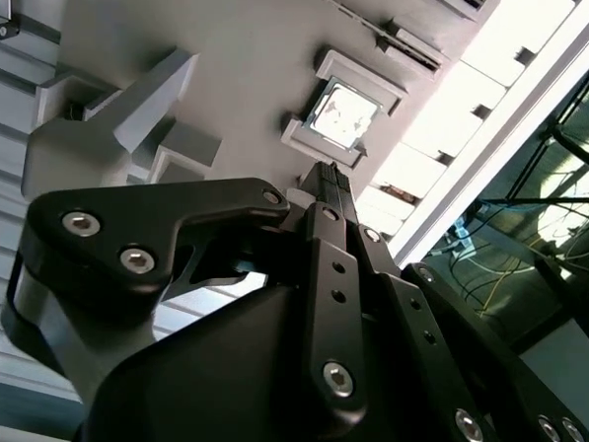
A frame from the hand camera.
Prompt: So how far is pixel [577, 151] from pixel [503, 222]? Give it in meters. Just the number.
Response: 0.337

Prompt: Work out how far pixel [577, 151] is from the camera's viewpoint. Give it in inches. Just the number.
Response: 40.7

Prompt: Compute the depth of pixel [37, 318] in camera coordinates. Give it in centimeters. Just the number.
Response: 7.8

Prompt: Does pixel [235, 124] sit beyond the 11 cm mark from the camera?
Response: Yes

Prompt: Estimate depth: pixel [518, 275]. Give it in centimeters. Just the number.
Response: 145.1

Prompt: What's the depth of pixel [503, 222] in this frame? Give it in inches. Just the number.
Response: 51.3

